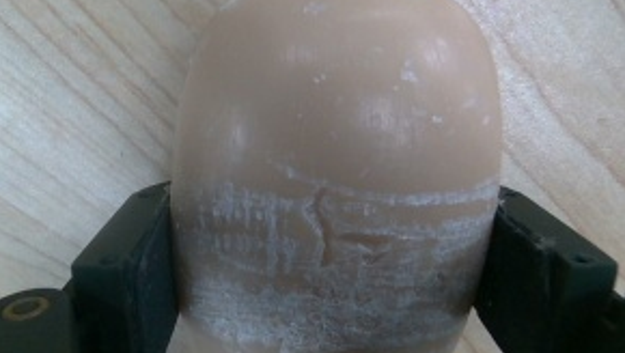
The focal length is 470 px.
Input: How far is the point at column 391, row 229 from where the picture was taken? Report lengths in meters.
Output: About 0.065 m
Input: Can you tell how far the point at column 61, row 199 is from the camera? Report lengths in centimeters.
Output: About 9.8 cm
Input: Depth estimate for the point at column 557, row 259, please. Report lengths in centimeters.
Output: About 6.7 cm
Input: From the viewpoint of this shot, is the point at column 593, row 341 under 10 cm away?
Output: Yes
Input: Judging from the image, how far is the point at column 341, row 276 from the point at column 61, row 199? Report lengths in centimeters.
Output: About 6.6 cm
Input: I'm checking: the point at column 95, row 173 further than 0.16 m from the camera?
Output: No
